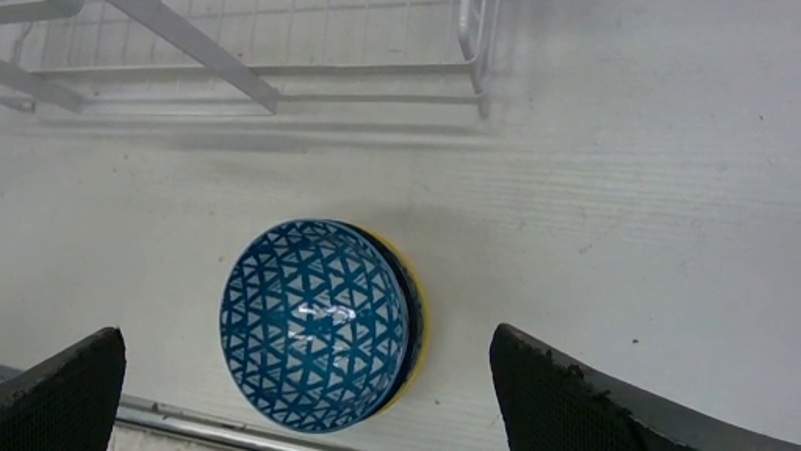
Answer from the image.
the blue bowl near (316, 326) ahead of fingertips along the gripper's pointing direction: 0.13 m
